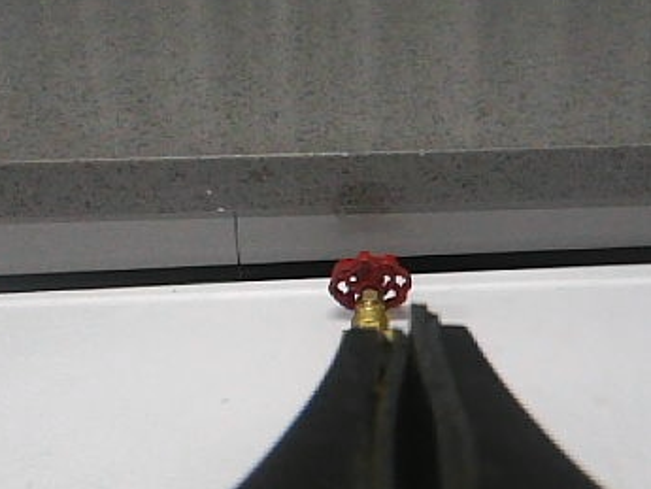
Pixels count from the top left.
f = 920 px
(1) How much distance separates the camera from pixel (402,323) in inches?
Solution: 23.1 inches.
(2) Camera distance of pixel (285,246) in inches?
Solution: 24.6 inches.
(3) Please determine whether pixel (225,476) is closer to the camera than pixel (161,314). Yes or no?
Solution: Yes.
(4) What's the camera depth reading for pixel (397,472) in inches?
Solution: 4.1 inches.
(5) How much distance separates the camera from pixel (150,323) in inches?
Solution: 23.6 inches.
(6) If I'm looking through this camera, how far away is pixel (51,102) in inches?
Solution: 26.1 inches.
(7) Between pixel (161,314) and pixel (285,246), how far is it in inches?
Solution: 3.6 inches.
